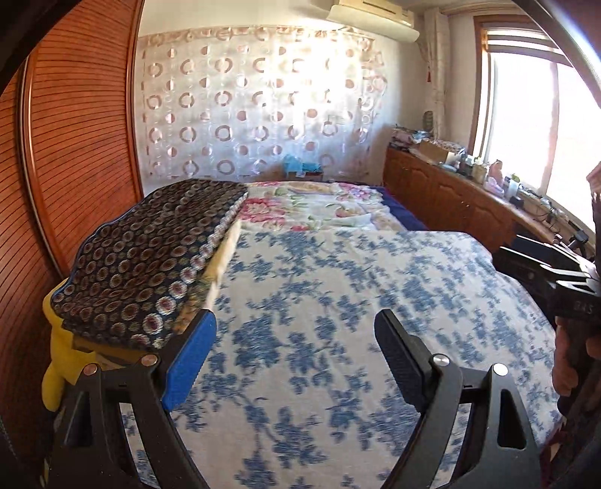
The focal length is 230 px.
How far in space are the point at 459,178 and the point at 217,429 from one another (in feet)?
5.670

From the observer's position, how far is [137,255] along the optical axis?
202mm

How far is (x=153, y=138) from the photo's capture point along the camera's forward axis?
1.586 meters

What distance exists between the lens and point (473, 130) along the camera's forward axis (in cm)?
126.7

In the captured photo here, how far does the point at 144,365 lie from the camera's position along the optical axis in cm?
6.3

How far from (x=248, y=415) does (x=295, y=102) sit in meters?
2.045

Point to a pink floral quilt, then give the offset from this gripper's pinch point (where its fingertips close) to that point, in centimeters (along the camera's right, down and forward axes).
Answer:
(311, 207), offset (8.2, -25.9, 100.2)

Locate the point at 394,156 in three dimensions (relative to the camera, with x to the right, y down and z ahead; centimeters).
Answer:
(93.9, -90.8, 190.2)

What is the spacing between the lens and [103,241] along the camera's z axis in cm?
20.8

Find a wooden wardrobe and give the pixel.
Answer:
[75,150]

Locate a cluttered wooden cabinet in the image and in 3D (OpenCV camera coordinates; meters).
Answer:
[450,187], at (1.093, -0.454, 1.306)

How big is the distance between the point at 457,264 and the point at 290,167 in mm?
1748

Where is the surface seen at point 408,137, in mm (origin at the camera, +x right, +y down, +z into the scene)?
(1007, -1022, 1681)

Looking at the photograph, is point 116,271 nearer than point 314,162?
Yes

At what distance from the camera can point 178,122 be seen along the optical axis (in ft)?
5.129

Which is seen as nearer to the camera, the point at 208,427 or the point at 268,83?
the point at 208,427

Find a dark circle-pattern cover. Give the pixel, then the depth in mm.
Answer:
(150,256), 200 mm

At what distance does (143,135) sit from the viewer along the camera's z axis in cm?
153.8

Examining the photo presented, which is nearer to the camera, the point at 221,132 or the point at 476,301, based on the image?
the point at 476,301

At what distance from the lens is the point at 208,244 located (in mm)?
224

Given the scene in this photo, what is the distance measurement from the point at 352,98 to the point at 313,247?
1932 mm
